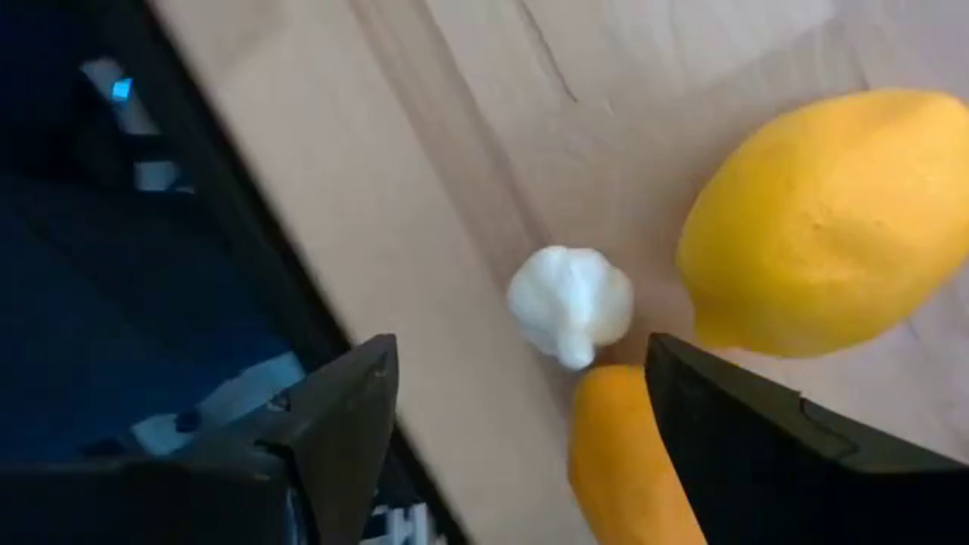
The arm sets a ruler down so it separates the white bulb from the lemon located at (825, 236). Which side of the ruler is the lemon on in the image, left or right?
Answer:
Right.
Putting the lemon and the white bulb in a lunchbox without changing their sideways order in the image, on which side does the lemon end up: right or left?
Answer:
Right.
